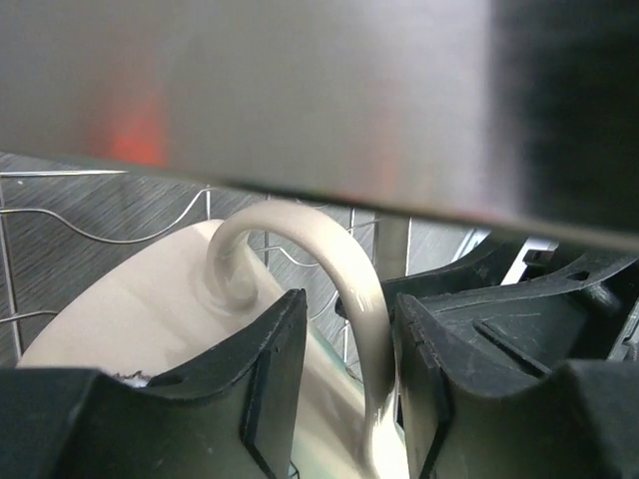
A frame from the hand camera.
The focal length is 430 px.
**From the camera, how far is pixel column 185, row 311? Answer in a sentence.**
The distance from the camera to pixel column 185, row 311 is 13.8 cm.

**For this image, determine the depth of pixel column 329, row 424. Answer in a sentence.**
Pixel column 329, row 424 is at a depth of 14.3 cm.

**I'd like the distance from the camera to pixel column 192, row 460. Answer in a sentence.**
Seen from the camera, pixel column 192, row 460 lies at a depth of 5.5 cm.

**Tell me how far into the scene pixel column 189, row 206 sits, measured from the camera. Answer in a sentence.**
Pixel column 189, row 206 has a depth from the camera of 25.7 cm.

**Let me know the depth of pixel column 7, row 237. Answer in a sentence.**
The camera depth at pixel column 7, row 237 is 19.2 cm.

